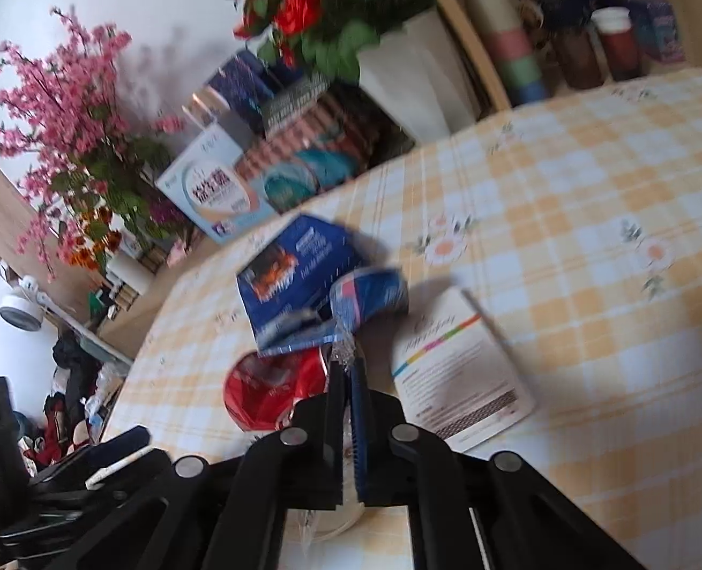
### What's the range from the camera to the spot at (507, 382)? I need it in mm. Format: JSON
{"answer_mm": 161}

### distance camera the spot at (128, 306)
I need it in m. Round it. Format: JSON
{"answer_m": 1.19}

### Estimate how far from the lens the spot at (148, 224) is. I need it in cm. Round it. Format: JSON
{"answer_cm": 96}

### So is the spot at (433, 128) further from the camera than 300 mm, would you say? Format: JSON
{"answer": true}

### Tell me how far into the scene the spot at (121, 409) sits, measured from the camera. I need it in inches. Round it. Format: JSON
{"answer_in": 19}

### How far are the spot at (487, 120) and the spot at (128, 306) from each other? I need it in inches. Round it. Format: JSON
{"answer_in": 56}

